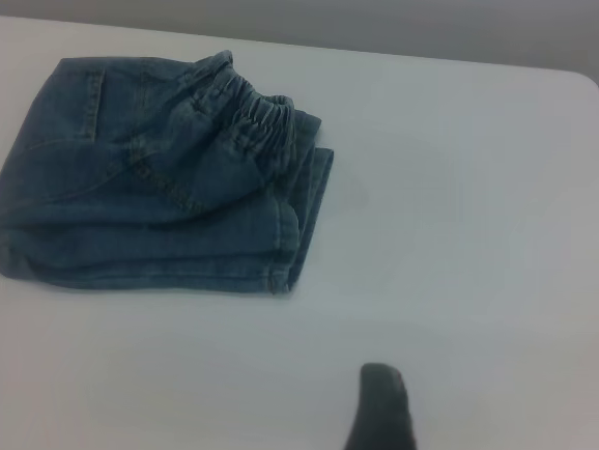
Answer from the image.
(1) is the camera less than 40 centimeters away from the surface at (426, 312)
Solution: No
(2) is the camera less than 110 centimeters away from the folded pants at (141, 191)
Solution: Yes
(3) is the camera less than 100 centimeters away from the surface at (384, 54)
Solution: Yes
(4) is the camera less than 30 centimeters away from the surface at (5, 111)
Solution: No
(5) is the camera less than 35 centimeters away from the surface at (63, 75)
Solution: No
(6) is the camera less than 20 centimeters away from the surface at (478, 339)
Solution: No
